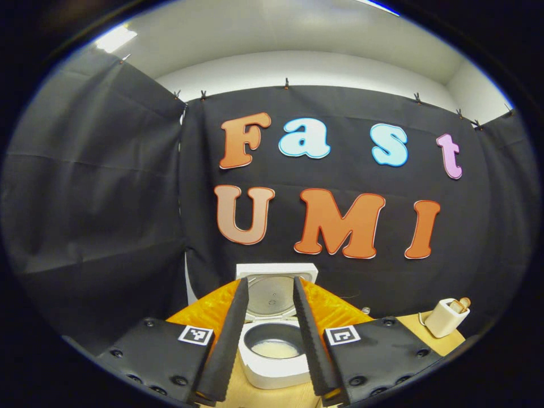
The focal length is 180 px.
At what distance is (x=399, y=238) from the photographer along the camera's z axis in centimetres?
57.3

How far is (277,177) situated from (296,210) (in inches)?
7.38

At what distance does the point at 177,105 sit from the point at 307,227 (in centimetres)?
115.4

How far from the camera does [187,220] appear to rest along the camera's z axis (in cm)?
95.8

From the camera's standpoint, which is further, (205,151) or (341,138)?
(205,151)

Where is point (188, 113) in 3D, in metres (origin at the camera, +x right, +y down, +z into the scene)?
(-0.561, -0.705, 0.994)

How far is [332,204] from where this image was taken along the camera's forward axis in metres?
0.708

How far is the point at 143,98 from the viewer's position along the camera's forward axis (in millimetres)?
604

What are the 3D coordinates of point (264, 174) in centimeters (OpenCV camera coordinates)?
(-3.5, -15.6, 82.6)

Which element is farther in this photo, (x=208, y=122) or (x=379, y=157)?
(x=208, y=122)

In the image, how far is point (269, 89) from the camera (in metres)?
0.857

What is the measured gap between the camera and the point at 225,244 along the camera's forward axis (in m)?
0.906

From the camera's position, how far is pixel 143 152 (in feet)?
2.244

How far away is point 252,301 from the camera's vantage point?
1.497 feet

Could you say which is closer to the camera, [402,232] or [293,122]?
[402,232]

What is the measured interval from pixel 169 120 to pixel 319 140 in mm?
880

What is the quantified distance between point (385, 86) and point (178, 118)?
1294 mm
